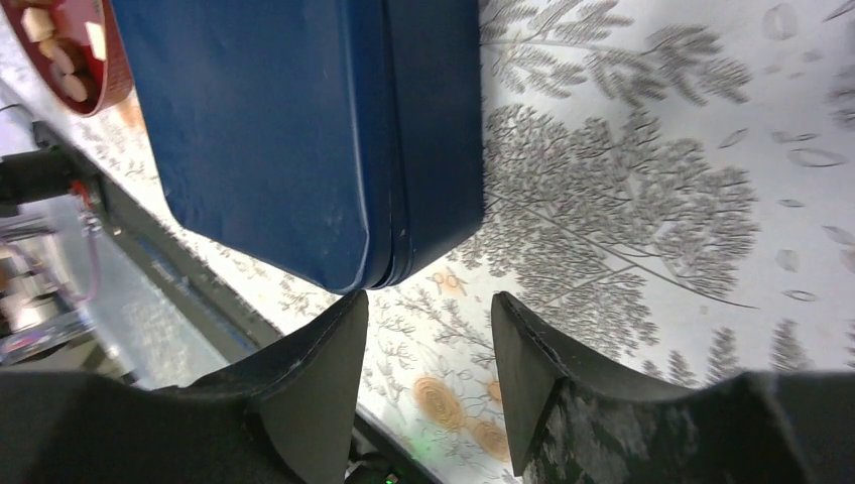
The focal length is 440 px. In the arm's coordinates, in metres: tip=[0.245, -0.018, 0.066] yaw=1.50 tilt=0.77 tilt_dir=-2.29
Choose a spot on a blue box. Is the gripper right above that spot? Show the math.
Blue box: pixel (310, 96)
Where the gripper would land: (518, 239)
Error right in the picture ≈ -0.046 m
Error up in the picture ≈ 0.064 m
Picture right, in the arm's axes = (cos(yaw), sin(yaw)) = (cos(1.50), sin(1.50)) = (0.071, 0.997)
Picture up, in the arm's axes = (-sin(yaw), cos(yaw)) = (-0.997, 0.071)
Move = error right · picture right + error up · picture up = -0.046 · (0.071, 0.997) + 0.064 · (-0.997, 0.071) = (-0.067, -0.041) m
New position = tip + move = (0.245, -0.018) + (-0.067, -0.041) = (0.178, -0.059) m
Length of the move = √((-0.067)² + (-0.041)²) = 0.079 m
Lined up (within 0.02 m)? 0.079 ≥ 0.02, so no
